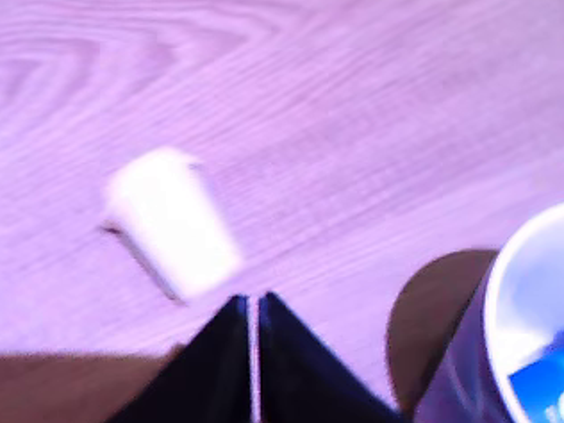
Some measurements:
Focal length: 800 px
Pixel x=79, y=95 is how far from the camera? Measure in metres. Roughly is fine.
about 0.30 metres

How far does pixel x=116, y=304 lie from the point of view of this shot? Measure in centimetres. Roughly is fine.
about 26 centimetres

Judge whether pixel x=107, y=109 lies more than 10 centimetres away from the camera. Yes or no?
yes

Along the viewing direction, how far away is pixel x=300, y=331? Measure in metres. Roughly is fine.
about 0.11 metres

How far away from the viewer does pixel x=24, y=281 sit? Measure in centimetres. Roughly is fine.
about 26 centimetres

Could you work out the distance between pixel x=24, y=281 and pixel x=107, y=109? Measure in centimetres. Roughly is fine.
about 7 centimetres

